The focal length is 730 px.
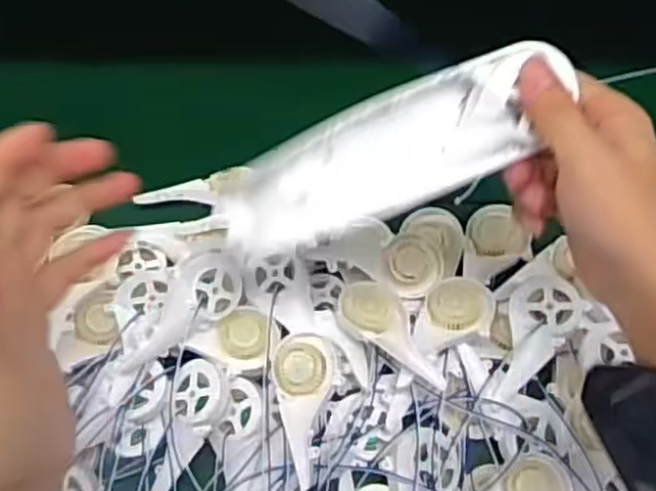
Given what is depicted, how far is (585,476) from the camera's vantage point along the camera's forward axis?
437mm

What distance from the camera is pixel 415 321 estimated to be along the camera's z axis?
1.572 ft

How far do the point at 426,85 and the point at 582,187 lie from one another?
0.088 metres

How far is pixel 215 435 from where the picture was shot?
456 millimetres

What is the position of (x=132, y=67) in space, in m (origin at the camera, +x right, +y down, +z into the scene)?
(-0.241, -0.219, 0.902)

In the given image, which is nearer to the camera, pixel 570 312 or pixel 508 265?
pixel 570 312

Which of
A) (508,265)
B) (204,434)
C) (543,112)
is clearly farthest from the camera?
(508,265)

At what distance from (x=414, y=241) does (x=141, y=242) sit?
0.625ft

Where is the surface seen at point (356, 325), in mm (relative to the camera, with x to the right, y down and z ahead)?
(18, 50, 463)

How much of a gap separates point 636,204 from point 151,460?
12.46 inches

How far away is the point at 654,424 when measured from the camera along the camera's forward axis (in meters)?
0.334

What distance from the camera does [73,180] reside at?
1.019 feet

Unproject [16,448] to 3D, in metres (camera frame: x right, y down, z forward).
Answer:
(-0.113, 0.073, 0.259)

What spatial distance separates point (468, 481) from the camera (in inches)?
17.51

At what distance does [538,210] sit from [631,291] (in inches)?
2.39

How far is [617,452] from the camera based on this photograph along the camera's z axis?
1.104 feet

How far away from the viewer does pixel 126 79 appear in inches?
35.49

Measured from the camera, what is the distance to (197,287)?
45.6 centimetres

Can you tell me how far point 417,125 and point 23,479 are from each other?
9.17 inches

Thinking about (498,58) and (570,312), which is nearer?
(498,58)

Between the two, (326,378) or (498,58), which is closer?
(498,58)

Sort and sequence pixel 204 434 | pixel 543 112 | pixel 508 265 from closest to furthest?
pixel 543 112
pixel 204 434
pixel 508 265

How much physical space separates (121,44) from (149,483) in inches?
23.57
